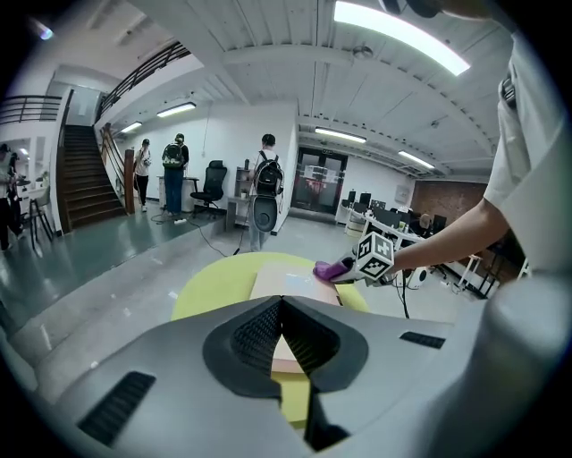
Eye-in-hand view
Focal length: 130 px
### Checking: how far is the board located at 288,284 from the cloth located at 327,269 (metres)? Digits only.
0.13

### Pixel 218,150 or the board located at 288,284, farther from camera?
pixel 218,150

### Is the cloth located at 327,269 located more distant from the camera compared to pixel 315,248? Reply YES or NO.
NO

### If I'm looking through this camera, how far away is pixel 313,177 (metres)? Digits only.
4.33

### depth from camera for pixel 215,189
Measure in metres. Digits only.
2.45

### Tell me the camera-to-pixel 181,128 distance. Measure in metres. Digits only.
2.30

